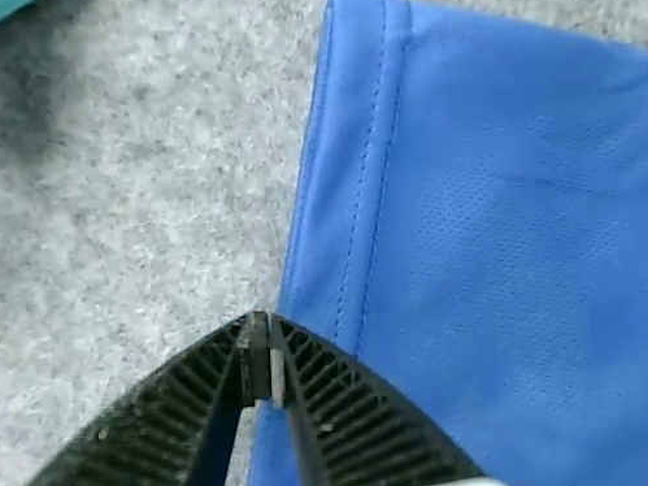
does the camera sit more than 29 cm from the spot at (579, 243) no
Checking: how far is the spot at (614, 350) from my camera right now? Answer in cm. Along the camera's viewing axis, the spot at (614, 350) is 14.5 cm out.
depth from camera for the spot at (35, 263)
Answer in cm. The camera sees the spot at (35, 263) at a depth of 14.0 cm.
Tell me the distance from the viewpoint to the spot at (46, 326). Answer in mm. The camera is separated from the spot at (46, 326) by 141 mm.
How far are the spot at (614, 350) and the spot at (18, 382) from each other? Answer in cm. From the spot at (614, 350) to the spot at (18, 382) it is 14.3 cm.
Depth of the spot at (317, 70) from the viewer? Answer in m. The camera sees the spot at (317, 70) at a depth of 0.141 m.
